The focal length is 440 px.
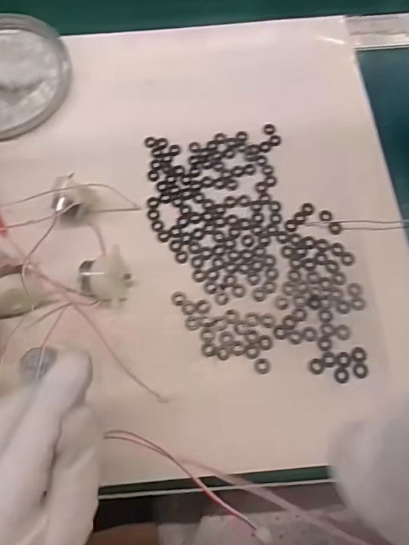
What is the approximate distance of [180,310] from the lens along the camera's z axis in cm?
32.6

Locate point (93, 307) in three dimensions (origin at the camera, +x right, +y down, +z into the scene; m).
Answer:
(-0.081, 0.025, 0.320)

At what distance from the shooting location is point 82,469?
22.1 centimetres

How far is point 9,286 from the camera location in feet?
0.995

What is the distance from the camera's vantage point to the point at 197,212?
0.348 metres

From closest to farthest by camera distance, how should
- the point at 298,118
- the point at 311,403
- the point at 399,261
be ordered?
the point at 311,403
the point at 399,261
the point at 298,118

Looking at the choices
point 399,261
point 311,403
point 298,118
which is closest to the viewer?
point 311,403

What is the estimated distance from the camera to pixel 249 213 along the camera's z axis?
13.69 inches

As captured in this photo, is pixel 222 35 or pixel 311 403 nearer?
pixel 311 403

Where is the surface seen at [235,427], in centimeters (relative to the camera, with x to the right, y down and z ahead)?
(2.0, 10.0, 29.5)

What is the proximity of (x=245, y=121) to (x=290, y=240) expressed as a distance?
11.4 cm

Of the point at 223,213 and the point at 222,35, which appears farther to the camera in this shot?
the point at 222,35

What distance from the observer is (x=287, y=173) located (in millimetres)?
357

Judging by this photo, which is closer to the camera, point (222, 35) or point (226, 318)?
point (226, 318)

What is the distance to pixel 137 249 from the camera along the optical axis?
0.339 metres

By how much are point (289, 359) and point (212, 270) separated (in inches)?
3.31

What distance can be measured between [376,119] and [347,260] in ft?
0.440

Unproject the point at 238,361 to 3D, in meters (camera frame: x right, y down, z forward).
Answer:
(0.023, 0.062, 0.314)

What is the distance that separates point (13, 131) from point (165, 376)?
240 millimetres

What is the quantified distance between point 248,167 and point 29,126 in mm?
191

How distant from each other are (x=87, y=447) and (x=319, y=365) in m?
0.167

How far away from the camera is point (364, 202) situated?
34.9cm

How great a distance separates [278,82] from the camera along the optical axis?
0.380 metres
